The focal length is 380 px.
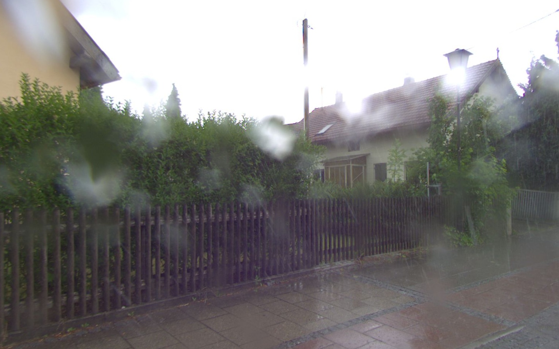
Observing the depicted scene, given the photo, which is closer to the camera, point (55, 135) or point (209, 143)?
point (55, 135)

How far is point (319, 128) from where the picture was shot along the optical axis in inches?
983

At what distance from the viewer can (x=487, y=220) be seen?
8.87 m

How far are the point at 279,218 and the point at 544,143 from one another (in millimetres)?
12063

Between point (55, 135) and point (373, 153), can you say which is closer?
point (55, 135)

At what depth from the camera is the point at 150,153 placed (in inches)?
170

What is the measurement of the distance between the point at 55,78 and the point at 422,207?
8156 millimetres

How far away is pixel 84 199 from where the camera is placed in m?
3.87

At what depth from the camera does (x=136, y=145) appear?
418 centimetres

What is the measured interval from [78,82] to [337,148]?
16.0m

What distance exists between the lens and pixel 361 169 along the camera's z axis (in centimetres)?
2039

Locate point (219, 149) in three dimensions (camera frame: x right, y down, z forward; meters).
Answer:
(-0.76, -0.31, 4.90)

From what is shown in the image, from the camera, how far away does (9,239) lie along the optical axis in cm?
361

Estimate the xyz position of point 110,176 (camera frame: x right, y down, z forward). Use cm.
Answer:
(-177, 2, 400)

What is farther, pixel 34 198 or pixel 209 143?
pixel 209 143

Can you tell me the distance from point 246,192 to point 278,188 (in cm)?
55

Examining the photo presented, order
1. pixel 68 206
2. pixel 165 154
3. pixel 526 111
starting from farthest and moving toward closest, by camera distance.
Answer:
pixel 526 111
pixel 165 154
pixel 68 206

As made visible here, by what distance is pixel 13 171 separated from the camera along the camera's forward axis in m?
3.62

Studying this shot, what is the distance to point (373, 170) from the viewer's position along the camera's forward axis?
67.1 feet

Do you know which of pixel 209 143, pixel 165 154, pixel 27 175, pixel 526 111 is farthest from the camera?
pixel 526 111

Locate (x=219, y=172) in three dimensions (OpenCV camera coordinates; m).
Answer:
(-0.77, -0.02, 4.91)

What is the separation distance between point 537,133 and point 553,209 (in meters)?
2.75

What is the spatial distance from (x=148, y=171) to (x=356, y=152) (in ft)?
59.3
